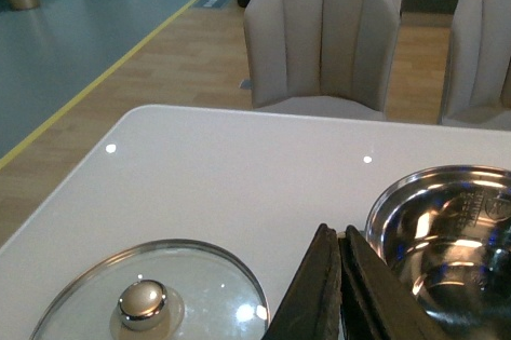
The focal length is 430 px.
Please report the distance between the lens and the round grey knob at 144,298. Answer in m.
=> It's 0.405 m away.
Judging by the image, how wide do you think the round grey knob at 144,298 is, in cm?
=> Close to 4.4 cm.
